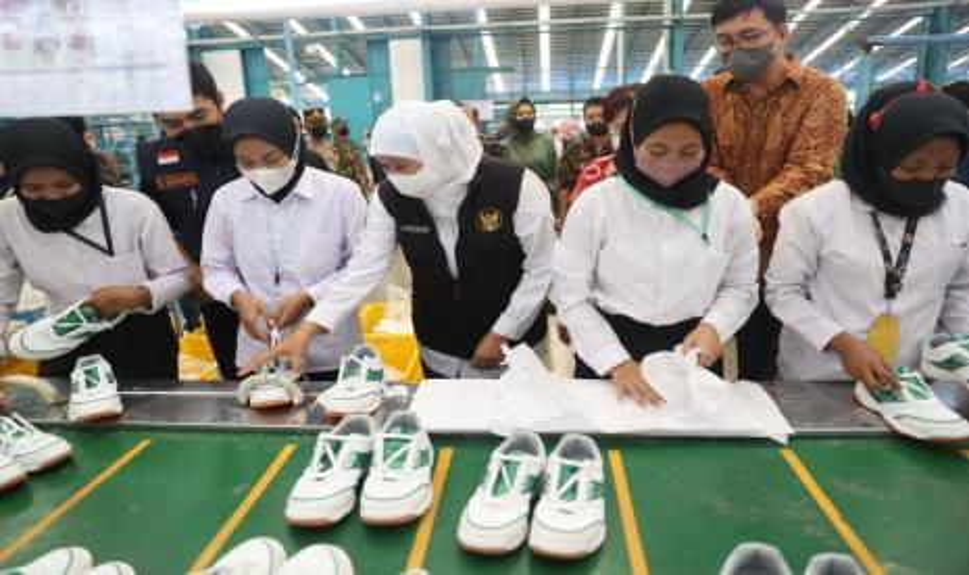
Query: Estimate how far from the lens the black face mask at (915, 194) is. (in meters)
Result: It's roughly 1.658 meters from the lens.
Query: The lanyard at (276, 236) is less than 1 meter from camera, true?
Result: No
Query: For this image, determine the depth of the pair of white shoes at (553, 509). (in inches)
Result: The pair of white shoes at (553, 509) sits about 50.7 inches away.
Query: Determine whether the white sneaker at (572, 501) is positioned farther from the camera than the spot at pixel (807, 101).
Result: No
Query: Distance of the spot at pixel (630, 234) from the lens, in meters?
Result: I'd estimate 1.727 meters.
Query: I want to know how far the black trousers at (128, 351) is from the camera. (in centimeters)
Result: 206.0 centimeters or so.
